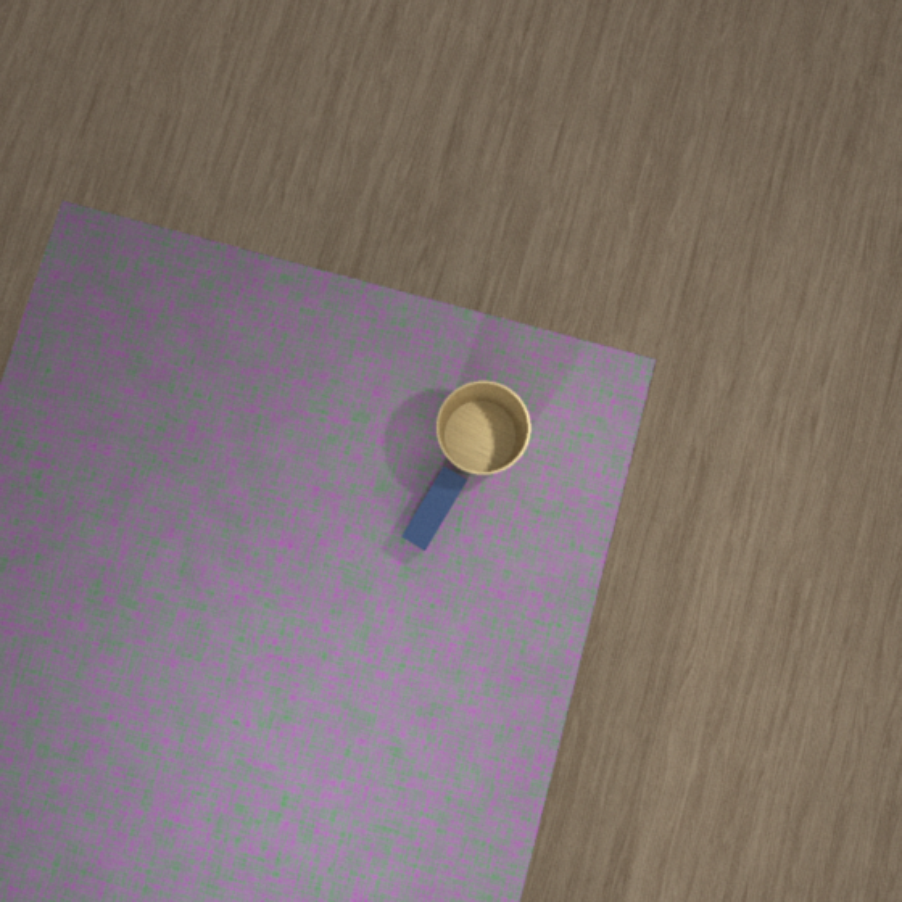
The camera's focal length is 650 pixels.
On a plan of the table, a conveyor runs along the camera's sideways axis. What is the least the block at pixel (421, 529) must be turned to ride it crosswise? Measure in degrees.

32 degrees

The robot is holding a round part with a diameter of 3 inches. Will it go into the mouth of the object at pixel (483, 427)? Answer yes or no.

Yes

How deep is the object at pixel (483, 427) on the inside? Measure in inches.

5 inches

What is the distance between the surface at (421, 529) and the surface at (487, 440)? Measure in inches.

8 inches

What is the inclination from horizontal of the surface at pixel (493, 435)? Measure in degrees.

0 degrees

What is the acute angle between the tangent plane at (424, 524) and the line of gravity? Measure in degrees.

90 degrees

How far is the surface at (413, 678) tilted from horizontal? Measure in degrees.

0 degrees

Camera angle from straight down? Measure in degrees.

5 degrees

